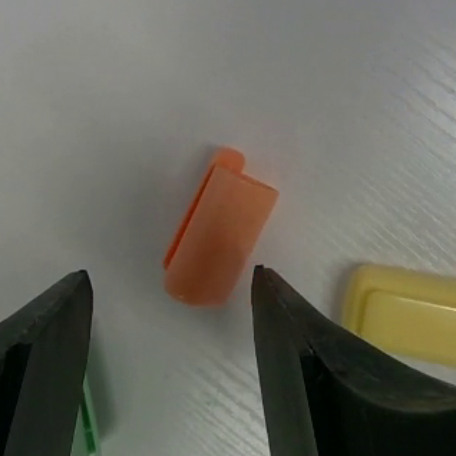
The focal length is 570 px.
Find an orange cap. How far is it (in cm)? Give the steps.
Location: (224, 221)
Edges: (185, 303), (246, 175)
Span in pixels = √((246 - 185)² + (303 - 175)²) = 142 px
Real span ≈ 4.0 cm
Distance = focal length × real span / span in pixels = 570 × 4.0 / 142 = 16.1 cm
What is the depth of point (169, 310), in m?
0.18
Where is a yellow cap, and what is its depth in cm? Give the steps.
Location: (438, 319)
Edges: (428, 361), (446, 276)
Span in pixels = √((446 - 428)² + (361 - 276)²) = 87 px
Real span ≈ 2.4 cm
Distance = focal length × real span / span in pixels = 570 × 2.4 / 87 = 15.7 cm
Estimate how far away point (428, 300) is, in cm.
14.9
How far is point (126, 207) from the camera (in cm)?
17.7
